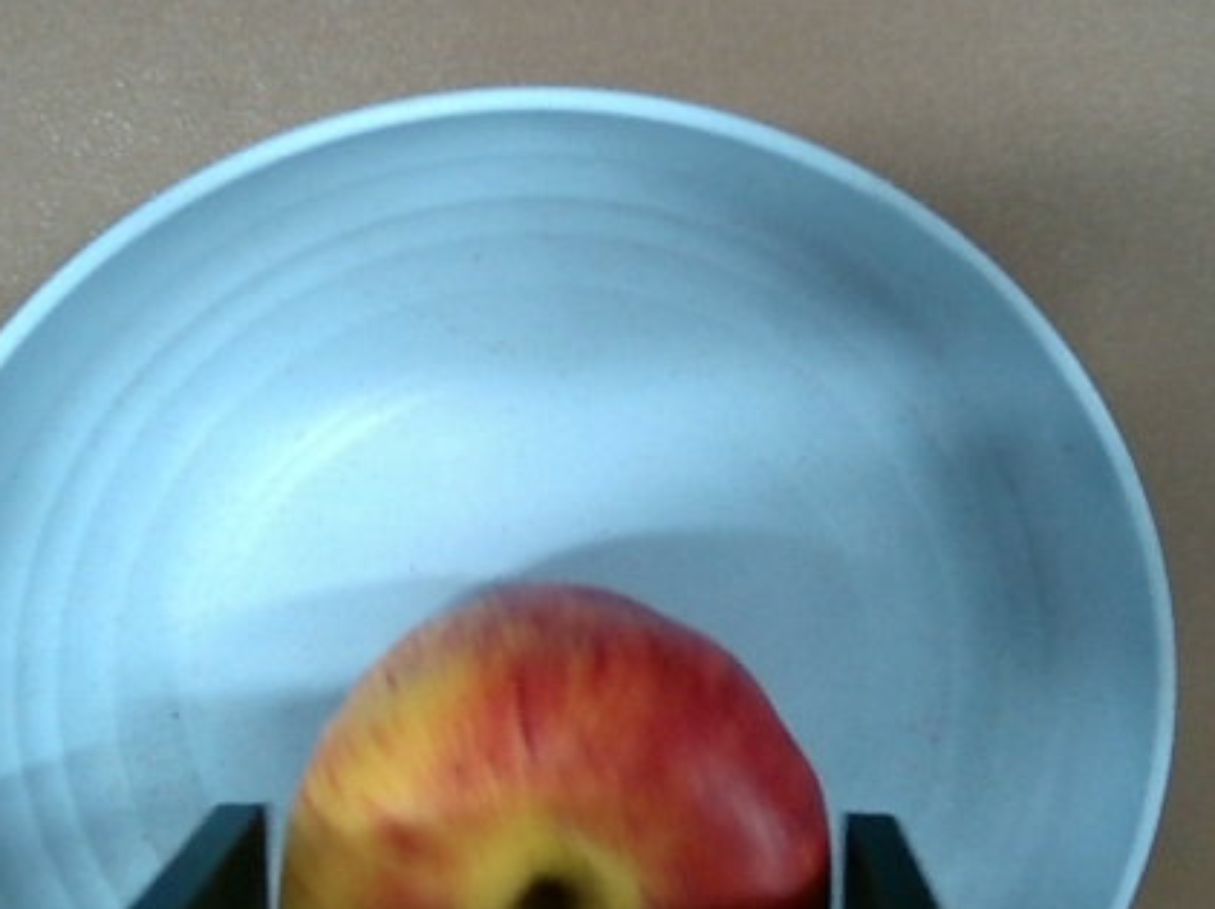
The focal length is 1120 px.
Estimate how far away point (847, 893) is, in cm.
14.7
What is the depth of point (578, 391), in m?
0.179
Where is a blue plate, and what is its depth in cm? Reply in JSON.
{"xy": [434, 347], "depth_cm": 17.6}
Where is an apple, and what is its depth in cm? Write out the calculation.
Position in the image: (555, 890)
Edges: (284, 865), (829, 865)
Size in pixels = 829 - 284 = 545 px
Actual size ≈ 6.7 cm
Depth = focal length * actual size / size in pixels = 1120 * 6.7 / 545 = 13.8 cm
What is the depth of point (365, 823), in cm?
12.9
